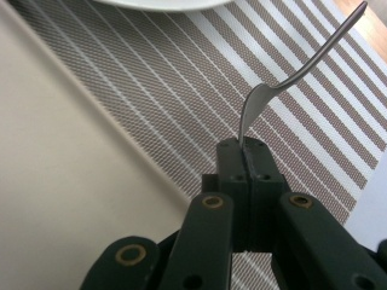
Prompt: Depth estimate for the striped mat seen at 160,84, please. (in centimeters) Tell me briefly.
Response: The camera is separated from the striped mat seen at 160,84 by 16.4 cm.

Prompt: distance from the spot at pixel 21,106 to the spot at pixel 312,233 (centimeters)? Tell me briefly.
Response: Going straight from the spot at pixel 21,106 to the spot at pixel 312,233 covers 14.0 cm.

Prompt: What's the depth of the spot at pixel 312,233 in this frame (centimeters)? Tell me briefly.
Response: In camera coordinates, the spot at pixel 312,233 has a depth of 5.8 cm.

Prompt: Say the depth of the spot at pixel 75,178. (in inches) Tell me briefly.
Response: The camera is separated from the spot at pixel 75,178 by 5.2 in.

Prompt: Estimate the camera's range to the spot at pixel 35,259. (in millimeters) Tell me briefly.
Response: The spot at pixel 35,259 has a depth from the camera of 119 mm.

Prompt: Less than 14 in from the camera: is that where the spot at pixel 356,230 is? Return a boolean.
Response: true

